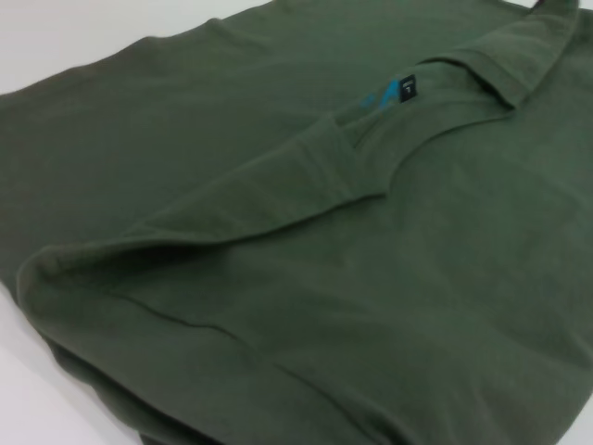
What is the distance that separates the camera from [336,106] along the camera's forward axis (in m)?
0.45

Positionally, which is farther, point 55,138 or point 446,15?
point 446,15

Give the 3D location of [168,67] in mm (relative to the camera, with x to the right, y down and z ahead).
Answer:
(-101, -132, 469)

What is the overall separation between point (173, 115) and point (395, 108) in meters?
0.17

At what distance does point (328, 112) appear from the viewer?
441mm

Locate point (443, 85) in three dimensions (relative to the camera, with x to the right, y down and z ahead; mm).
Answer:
(125, -115, 465)

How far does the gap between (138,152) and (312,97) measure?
14.5 cm

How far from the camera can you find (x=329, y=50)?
0.50 metres

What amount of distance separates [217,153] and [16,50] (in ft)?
0.68

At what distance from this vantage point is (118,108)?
0.43 meters

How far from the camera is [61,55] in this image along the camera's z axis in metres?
0.47

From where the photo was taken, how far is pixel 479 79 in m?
0.47

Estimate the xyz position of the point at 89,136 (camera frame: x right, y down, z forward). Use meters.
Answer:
(-0.145, -0.065, 0.412)

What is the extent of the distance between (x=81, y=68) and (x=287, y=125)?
0.17 meters

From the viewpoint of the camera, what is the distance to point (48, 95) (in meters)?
0.43

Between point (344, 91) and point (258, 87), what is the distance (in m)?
0.07

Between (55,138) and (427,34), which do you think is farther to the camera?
(427,34)

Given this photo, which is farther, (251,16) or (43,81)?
(251,16)

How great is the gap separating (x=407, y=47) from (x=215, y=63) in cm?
17.3

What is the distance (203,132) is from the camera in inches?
16.59

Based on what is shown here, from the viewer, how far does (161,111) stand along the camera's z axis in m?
0.43
